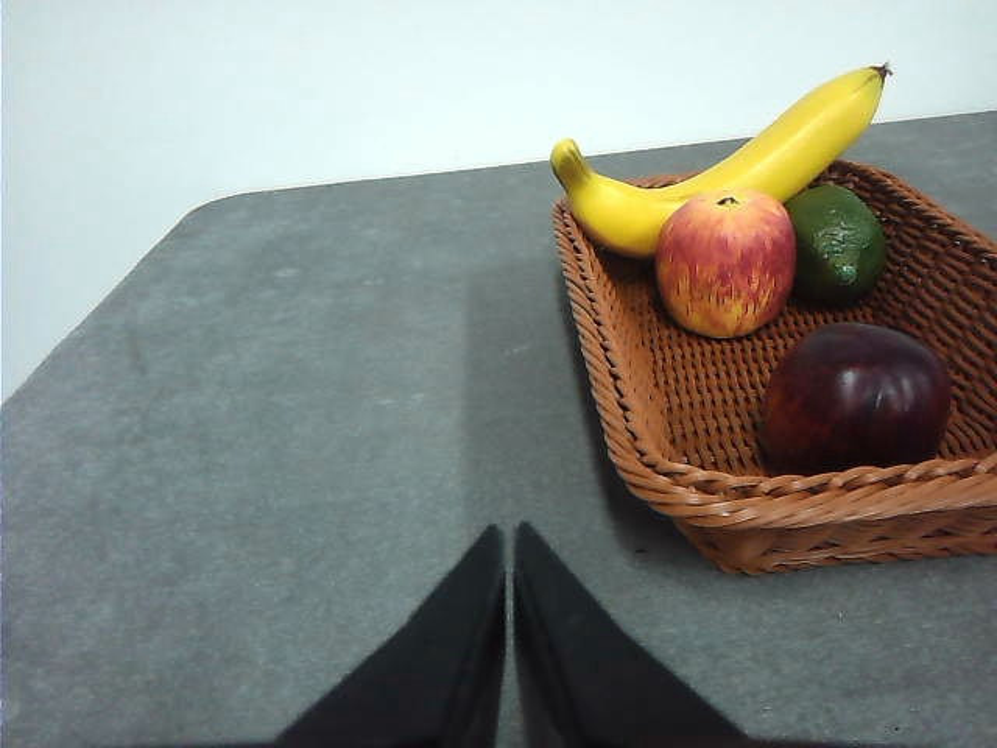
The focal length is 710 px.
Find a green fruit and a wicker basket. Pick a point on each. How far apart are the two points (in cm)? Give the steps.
Green fruit: pixel (838, 234), depth ≈ 35.8 cm
Wicker basket: pixel (676, 393), depth ≈ 33.6 cm
Difference in the image plane ≈ 11.7 cm
Depth difference = 35.8 - 33.6 = 2.2 cm
Distance = √(difference in the image plane² + depth difference²) = √(11.7² + 2.2²) = 11.9 cm
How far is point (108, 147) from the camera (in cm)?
66.6
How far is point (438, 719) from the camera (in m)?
0.070
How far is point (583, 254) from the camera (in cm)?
35.8
